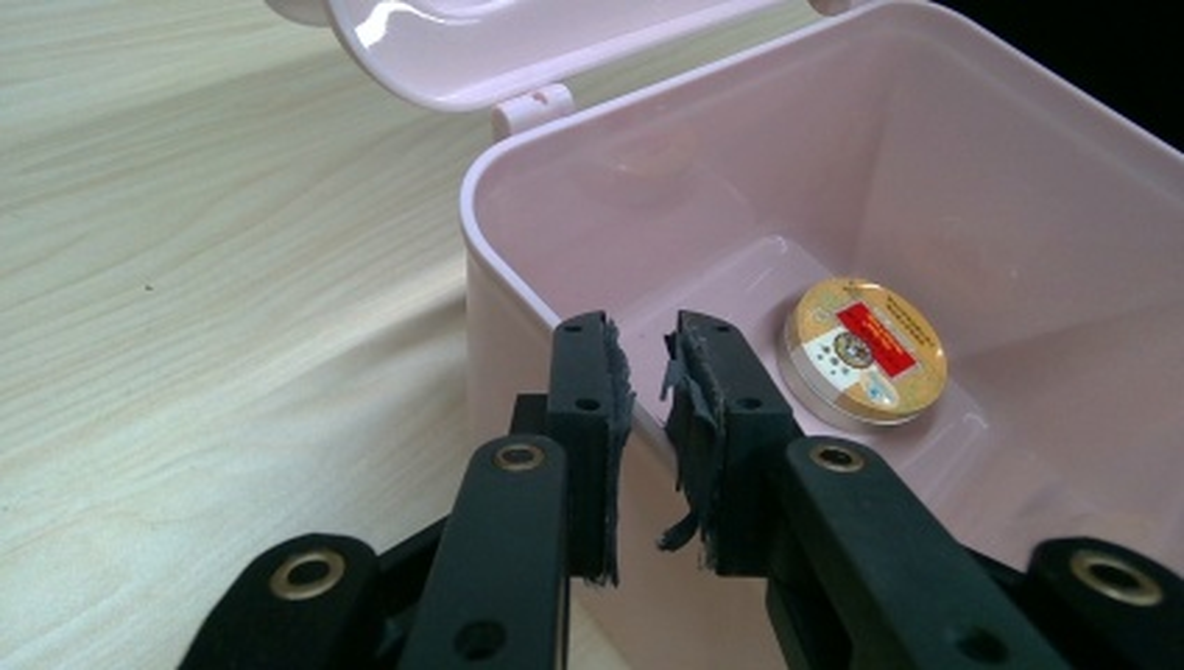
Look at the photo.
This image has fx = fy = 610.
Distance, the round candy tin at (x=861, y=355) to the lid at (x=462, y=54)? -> It comes to 20 cm.
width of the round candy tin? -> Best guess: 7 cm.
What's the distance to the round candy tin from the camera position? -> I'd say 26 cm.
